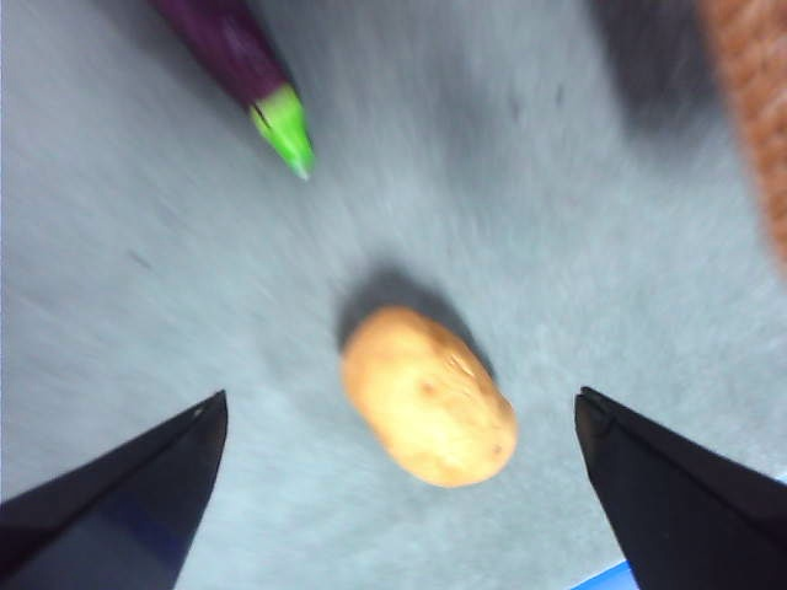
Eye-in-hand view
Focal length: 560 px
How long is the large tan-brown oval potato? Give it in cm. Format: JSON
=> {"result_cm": 9.1}
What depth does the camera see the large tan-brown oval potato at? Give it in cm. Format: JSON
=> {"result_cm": 23.4}
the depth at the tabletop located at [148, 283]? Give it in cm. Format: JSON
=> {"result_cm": 26.1}
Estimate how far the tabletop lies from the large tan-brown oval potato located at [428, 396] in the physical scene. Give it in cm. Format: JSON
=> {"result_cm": 14.1}
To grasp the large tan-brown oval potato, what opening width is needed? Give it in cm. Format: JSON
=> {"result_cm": 5.5}
